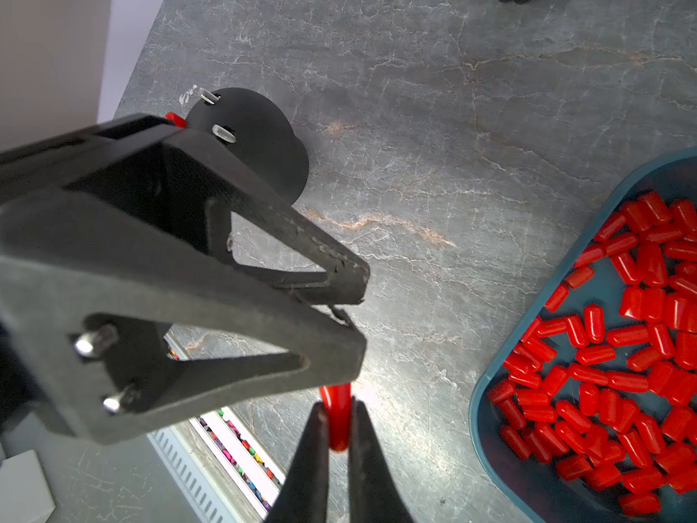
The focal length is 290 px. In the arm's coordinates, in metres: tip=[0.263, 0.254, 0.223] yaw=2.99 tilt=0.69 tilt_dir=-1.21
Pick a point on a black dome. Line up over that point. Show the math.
Black dome: pixel (262, 146)
Where the gripper would land: (336, 422)
Gap right in the image ≈ -0.123 m
Gap up in the image ≈ 0.163 m
Image right, in the arm's axes = (cos(yaw), sin(yaw)) = (cos(2.99), sin(2.99)) = (-0.989, 0.151)
Image up, in the arm's axes = (-sin(yaw), cos(yaw)) = (-0.151, -0.989)
Move = gap right × image right + gap up × image up = -0.123 × (-0.989, 0.151) + 0.163 × (-0.151, -0.989) = (0.097, -0.180) m
Goal = tip + move = (0.263, 0.254) + (0.097, -0.180) = (0.360, 0.074) m
Distance to move = √(0.097² + (-0.180)²) = 0.204 m
Already lined up (within 0.02 m)? 0.204 ≥ 0.02, so no
